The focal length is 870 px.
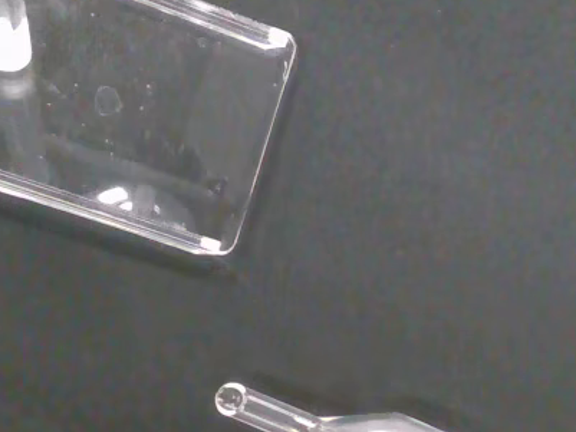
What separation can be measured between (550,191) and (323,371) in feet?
0.409

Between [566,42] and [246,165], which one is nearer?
[246,165]

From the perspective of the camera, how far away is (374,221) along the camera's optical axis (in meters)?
0.342

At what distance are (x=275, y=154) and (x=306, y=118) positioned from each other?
0.021 metres

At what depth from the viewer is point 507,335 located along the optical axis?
34.0 cm

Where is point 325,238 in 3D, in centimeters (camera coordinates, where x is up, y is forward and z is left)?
(-0.9, 33.6, -1.4)

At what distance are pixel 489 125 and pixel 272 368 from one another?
5.44 inches

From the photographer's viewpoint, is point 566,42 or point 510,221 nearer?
point 510,221

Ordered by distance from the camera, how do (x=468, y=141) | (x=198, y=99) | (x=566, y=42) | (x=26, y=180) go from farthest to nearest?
(x=566, y=42) > (x=468, y=141) > (x=198, y=99) > (x=26, y=180)

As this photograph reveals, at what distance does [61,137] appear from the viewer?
0.324 metres

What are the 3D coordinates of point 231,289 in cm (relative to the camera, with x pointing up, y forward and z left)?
(-2.7, 32.2, 2.1)

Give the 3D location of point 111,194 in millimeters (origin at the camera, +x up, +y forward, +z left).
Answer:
(8, 322, 64)

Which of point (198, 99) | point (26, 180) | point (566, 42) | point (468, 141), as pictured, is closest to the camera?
point (26, 180)

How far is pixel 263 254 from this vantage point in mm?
328

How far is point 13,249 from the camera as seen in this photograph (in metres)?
0.310

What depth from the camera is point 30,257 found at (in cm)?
31.0

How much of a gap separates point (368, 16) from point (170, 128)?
0.326 feet

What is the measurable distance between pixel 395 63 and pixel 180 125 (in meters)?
0.095

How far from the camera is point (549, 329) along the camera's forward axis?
1.132 ft

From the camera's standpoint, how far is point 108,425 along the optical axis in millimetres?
299

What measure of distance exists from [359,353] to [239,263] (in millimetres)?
56

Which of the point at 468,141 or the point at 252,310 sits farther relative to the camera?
the point at 468,141

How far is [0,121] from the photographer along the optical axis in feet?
1.052
